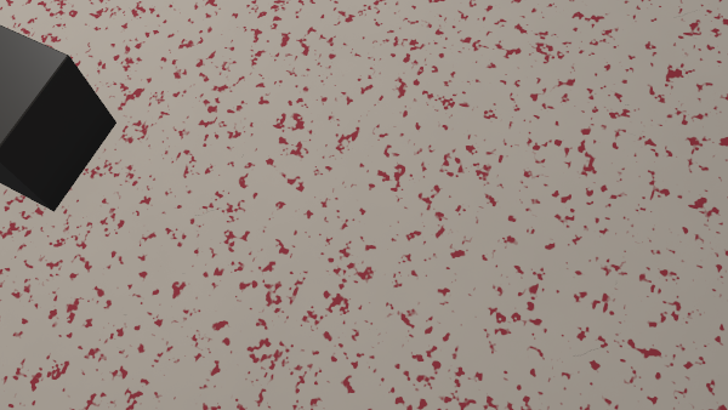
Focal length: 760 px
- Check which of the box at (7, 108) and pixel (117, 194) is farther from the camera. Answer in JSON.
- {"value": "pixel (117, 194)"}
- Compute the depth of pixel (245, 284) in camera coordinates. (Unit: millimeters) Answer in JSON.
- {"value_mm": 484}
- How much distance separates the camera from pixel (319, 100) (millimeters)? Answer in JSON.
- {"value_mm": 534}
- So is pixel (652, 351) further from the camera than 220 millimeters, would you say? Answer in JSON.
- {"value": true}
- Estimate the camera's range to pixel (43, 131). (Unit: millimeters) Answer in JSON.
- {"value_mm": 464}
